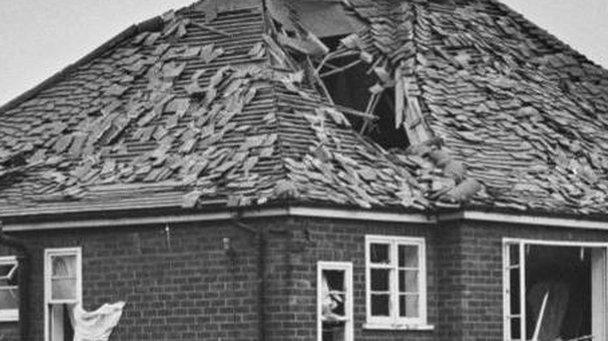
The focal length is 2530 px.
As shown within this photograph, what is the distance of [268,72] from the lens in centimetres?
3807

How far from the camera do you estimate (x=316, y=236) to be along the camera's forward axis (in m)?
35.3

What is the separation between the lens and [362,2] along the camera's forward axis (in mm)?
41487

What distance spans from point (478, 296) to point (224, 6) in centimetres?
680

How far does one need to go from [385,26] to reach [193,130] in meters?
4.87

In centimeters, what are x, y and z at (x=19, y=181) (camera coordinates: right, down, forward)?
(-437, 17, 3904)

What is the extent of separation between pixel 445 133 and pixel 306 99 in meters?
2.31

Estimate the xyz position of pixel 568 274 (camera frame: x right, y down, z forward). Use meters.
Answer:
(4.13, 1.63, 39.41)

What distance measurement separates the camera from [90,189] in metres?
37.6

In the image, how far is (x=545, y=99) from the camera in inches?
1644

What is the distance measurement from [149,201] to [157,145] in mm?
1648

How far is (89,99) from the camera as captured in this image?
40671 mm

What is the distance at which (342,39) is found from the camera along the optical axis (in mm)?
40544

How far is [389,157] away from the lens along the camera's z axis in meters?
37.9

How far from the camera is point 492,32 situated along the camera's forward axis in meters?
43.1

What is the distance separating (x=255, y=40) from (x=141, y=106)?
2033 millimetres

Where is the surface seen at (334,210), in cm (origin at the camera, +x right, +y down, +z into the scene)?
(42, 56, 3523)

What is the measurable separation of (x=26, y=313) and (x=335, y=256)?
17.5ft
